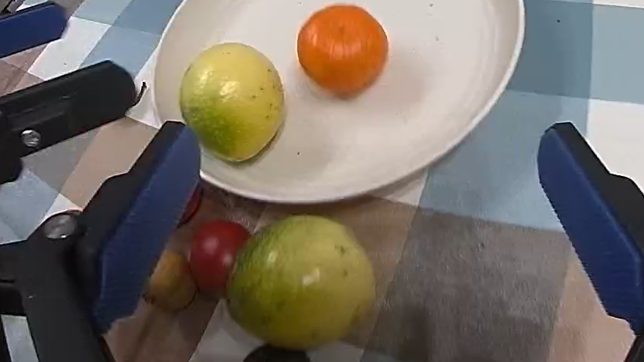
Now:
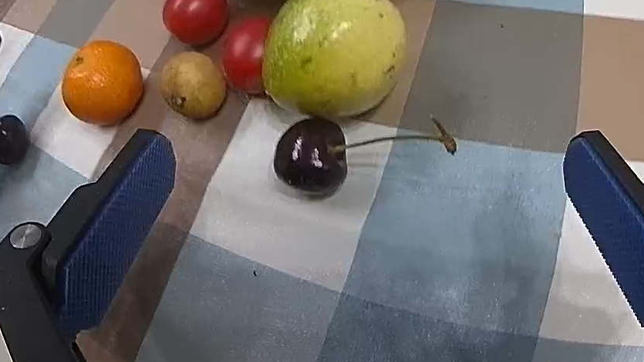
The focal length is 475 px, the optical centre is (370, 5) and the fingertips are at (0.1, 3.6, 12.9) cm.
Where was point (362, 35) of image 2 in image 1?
[323, 297]
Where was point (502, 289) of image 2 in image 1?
out of view
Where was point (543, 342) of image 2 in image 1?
out of view
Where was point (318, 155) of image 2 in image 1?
out of view
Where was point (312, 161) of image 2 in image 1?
out of view
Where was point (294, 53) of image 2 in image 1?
[253, 308]
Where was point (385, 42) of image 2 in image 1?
[347, 304]
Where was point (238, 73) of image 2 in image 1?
[207, 276]
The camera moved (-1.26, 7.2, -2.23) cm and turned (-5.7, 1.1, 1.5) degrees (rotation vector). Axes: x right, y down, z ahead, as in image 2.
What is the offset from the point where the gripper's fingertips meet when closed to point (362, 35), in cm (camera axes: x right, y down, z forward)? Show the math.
In image 1: (323, 297)
Lens distortion: too large to triangulate
Estimated depth ≈ 16.5 cm
Right of the camera = (x - centre x) × depth / focal length = (362 - 370) × 16.5 / 475 = -0.3 cm
Down from the camera = (y - centre y) × depth / focal length = (35 - 5) × 16.5 / 475 = 1.0 cm
From the fingertips = (right, down, depth) - fingertips = (-0.3, 1.0, 16.5) - (0.1, 3.6, 12.9) = (-0.4, -2.6, 3.6) cm
Would closing now pinch that exact spot? no
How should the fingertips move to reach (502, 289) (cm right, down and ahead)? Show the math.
In image 1: out of view, so can't triangulate
Estimated depth ≈ 13.6 cm
Right of the camera ≈ 4.5 cm
Down from the camera ≈ 9.7 cm
From the fingertips = (right, down, depth) - fingertips = (4.5, 9.7, 13.6) - (0.1, 3.6, 12.9) = (4.4, 6.1, 0.7) cm
Would closing now pinch that exact spot? no
